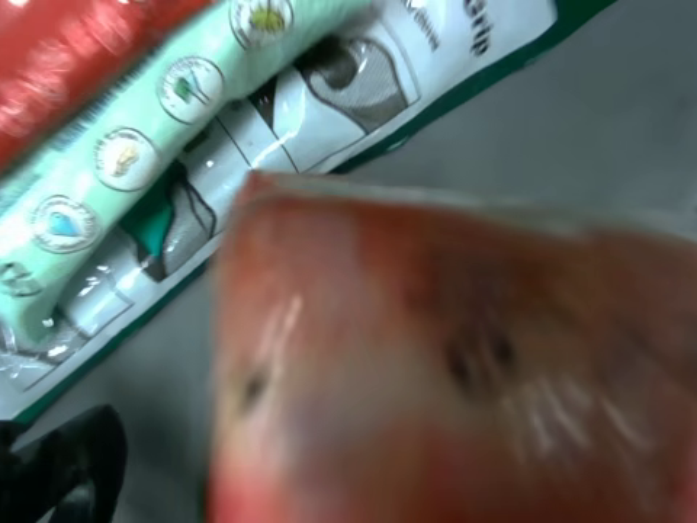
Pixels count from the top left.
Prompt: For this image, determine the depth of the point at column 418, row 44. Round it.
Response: 12 centimetres

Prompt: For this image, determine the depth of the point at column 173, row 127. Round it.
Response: 9 centimetres

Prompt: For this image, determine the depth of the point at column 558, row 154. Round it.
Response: 15 centimetres

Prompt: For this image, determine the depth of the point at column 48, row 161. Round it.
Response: 9 centimetres

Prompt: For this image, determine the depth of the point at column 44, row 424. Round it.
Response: 14 centimetres

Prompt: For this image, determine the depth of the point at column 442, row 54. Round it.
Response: 12 centimetres

